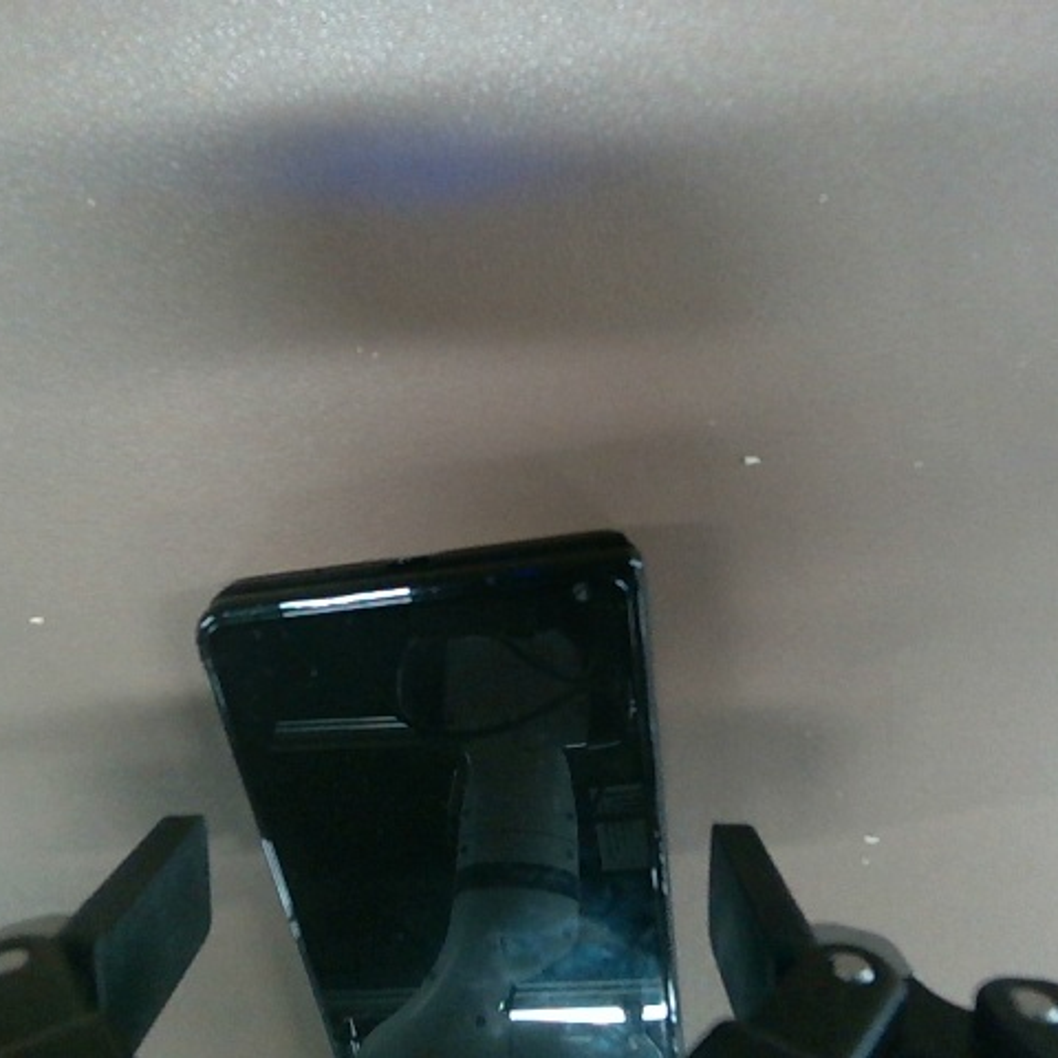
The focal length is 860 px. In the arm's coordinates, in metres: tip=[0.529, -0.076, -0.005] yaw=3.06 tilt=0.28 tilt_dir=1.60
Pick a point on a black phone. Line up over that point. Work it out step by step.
Black phone: pixel (452, 774)
Where the gripper would land: (467, 842)
Gap right in the image ≈ -0.001 m
Gap up in the image ≈ 0.025 m
Image right, in the arm's axes = (cos(yaw), sin(yaw)) = (cos(3.06), sin(3.06)) = (-0.997, 0.082)
Image up, in the arm's axes = (-sin(yaw), cos(yaw)) = (-0.082, -0.997)
Move = gap right × image right + gap up × image up = -0.001 × (-0.997, 0.082) + 0.025 × (-0.082, -0.997) = (-0.001, -0.025) m
Goal = tip + move = (0.529, -0.076) + (-0.001, -0.025) = (0.528, -0.101) m
Distance to move = √((-0.001)² + (-0.025)²) = 0.025 m
Lined up before moving (within 0.02 m)? 0.025 ≥ 0.02, so no
